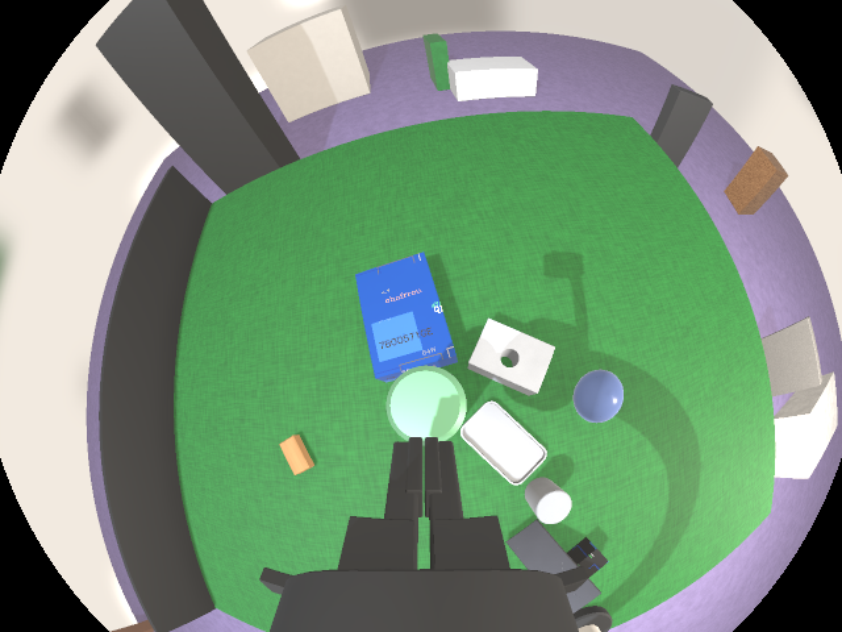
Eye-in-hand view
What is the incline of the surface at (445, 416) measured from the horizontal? 0°
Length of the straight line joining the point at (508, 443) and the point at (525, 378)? 8 centimetres
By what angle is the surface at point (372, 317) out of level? 0°
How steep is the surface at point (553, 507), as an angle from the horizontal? 0°
